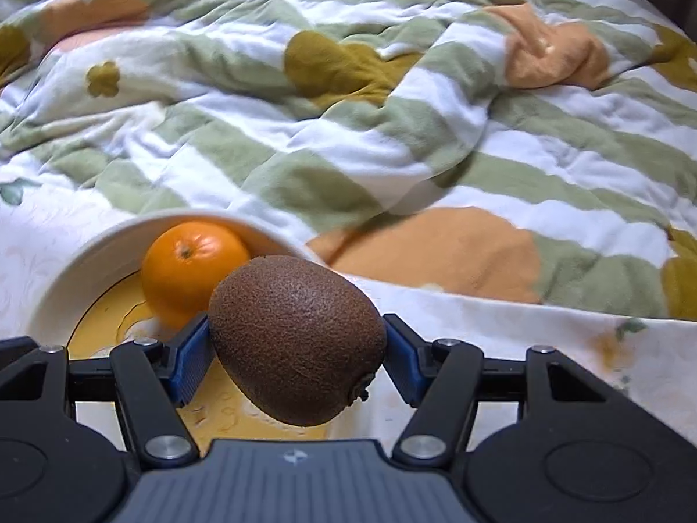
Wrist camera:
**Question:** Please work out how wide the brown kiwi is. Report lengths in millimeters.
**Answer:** about 45mm

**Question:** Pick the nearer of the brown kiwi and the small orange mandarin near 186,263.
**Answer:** the brown kiwi

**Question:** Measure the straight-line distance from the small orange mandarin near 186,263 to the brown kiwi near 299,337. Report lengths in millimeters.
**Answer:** about 101mm

